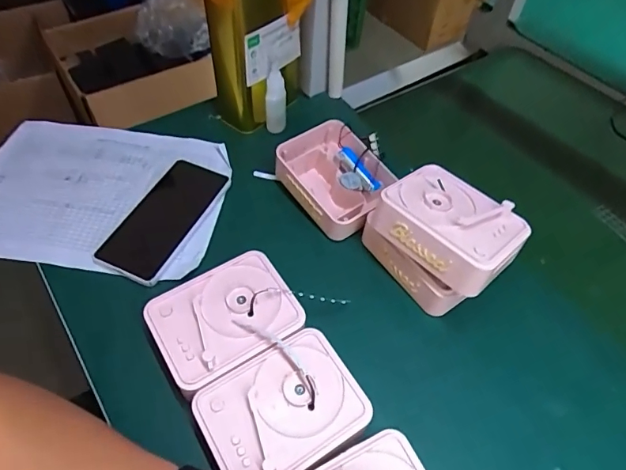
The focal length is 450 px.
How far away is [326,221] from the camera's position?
0.494m

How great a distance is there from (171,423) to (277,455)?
15.2 cm

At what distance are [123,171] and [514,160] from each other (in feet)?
2.758

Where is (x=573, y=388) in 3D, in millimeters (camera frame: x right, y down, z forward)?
(292, 173, 507)

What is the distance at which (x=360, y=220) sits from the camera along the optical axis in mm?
496

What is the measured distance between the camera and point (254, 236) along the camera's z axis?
55.3 centimetres

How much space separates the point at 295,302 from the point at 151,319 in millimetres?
130

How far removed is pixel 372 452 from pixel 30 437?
0.251m

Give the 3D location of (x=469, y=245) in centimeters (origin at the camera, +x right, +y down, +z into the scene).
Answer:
(14.0, 1.0, 40.4)

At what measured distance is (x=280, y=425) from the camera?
1.175 feet

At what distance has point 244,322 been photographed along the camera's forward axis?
16.09 inches

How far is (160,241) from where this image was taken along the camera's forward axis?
484mm

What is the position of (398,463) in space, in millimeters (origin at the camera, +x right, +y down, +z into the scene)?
(66, 175, 346)

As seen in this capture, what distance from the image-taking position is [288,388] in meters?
0.376

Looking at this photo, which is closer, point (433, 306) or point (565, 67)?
point (433, 306)

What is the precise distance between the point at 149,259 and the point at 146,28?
1086 mm

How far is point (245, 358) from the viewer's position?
1.275 feet

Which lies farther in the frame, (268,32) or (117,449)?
(268,32)

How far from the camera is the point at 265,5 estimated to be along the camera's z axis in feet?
1.661

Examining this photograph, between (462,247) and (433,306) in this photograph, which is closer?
(462,247)

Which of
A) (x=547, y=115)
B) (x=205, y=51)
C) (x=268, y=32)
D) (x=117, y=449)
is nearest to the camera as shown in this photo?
(x=117, y=449)

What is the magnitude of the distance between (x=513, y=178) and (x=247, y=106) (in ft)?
2.297

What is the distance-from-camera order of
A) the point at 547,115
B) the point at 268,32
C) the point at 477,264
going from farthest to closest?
1. the point at 547,115
2. the point at 268,32
3. the point at 477,264
